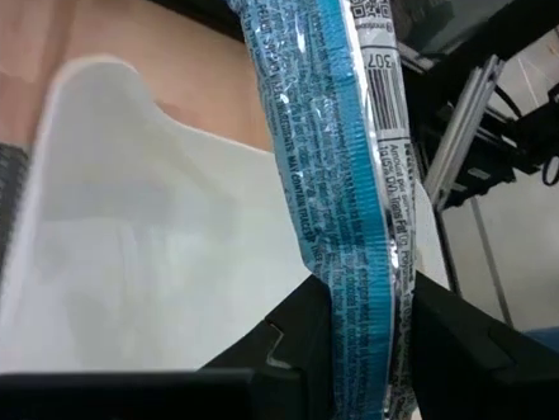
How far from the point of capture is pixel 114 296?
0.199 metres

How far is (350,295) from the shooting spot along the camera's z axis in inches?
3.30

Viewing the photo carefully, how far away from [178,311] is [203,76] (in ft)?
0.531

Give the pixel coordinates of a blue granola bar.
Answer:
(339, 171)

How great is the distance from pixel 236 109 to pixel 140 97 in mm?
129

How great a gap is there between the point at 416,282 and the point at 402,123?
3.6cm

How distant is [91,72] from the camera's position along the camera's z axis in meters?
0.151

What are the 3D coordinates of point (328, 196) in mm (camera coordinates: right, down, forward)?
(10, -3, 84)

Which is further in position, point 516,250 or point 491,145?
point 516,250

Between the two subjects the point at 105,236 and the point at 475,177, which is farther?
the point at 475,177

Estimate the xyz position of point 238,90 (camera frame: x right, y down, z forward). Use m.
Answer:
(-0.029, -0.086, 0.304)

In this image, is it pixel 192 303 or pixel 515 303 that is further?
pixel 515 303

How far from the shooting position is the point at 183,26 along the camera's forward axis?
0.298 m

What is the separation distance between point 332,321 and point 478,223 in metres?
2.183

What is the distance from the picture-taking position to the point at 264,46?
8.5cm

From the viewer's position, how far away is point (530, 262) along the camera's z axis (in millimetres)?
2178

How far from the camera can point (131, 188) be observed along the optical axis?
0.195m

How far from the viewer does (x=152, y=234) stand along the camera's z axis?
209mm
